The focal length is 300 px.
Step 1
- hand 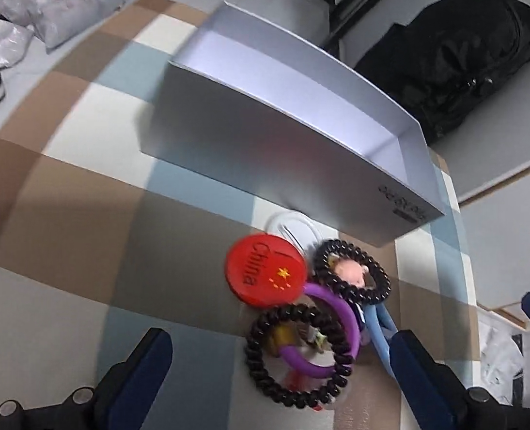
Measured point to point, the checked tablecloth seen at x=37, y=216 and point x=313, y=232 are 16 centimeters apart.
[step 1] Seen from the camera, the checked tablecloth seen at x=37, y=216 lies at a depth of 11 centimeters.
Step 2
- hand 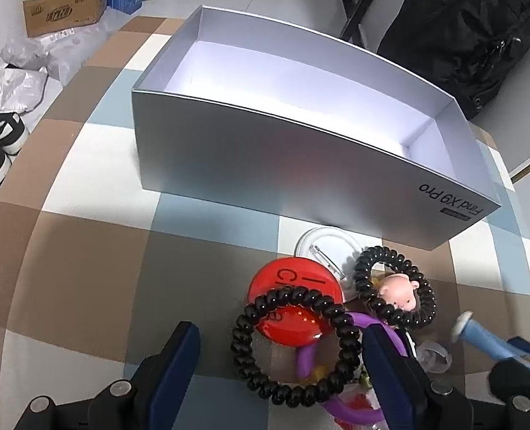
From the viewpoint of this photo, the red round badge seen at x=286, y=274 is 13 centimeters away.
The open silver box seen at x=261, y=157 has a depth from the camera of 12 centimeters.
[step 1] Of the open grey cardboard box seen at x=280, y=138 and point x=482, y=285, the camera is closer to the open grey cardboard box seen at x=280, y=138.
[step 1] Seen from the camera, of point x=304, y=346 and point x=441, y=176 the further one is point x=441, y=176.
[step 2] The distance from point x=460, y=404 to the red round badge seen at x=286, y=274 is 9 centimeters.
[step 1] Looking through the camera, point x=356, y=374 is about 16 centimeters away.
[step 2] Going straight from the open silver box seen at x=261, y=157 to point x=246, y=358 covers 8 centimeters.
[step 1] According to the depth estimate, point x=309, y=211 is 19 centimeters from the camera.
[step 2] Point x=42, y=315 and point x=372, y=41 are 135 centimeters apart.
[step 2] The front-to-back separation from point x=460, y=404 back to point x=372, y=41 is 100 centimeters.
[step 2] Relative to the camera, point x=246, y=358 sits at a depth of 11 centimeters.
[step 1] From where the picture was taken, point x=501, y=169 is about 38 centimeters away.
